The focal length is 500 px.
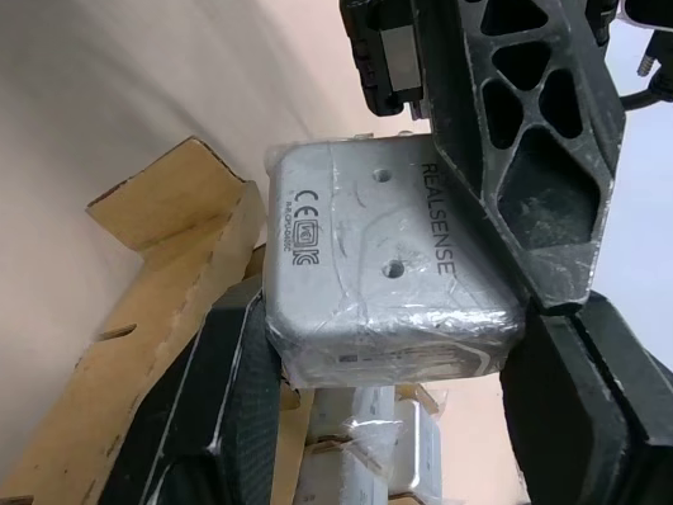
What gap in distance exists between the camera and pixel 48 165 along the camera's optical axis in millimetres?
138

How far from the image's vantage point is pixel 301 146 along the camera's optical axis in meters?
0.10

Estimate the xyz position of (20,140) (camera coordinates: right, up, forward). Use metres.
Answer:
(-0.084, 0.030, 0.134)

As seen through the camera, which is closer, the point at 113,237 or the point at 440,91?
the point at 440,91

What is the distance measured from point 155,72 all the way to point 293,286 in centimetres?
14.6

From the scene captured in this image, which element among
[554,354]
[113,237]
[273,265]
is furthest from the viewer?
[113,237]

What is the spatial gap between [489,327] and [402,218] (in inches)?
0.90

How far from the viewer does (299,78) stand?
0.30m

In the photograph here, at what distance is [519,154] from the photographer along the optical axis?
0.07m

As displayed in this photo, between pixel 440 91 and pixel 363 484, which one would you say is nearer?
pixel 440 91

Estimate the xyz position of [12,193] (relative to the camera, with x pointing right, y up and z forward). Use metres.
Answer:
(-0.082, 0.015, 0.126)

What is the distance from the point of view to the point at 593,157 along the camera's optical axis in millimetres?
69

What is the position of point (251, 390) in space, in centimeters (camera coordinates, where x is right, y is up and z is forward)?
(-1.2, -1.9, 7.0)

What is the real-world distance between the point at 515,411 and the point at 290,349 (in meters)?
0.04

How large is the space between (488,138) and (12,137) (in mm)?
123

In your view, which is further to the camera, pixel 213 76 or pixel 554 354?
pixel 213 76

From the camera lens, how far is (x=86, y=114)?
156 mm

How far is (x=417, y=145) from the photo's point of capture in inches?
3.63

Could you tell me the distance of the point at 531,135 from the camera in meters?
0.07

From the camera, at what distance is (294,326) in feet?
0.25

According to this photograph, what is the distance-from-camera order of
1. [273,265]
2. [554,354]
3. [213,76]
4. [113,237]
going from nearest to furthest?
[554,354]
[273,265]
[113,237]
[213,76]
